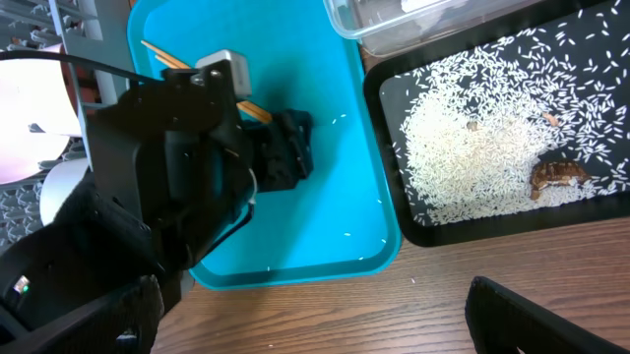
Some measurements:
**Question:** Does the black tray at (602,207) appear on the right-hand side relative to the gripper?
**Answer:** Yes.

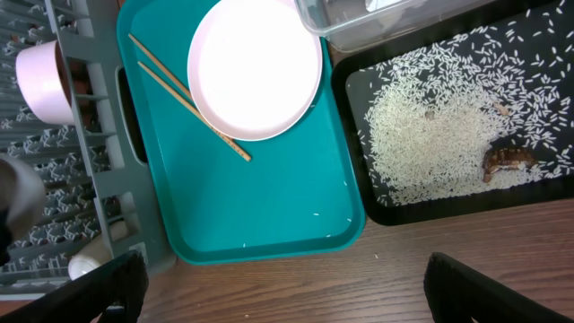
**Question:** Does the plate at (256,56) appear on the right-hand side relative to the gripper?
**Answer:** No.

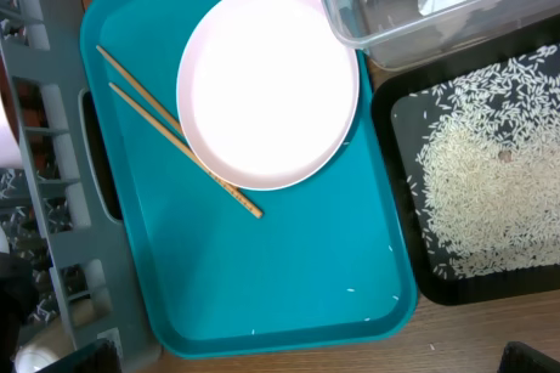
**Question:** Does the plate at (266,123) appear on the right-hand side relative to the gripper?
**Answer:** No.

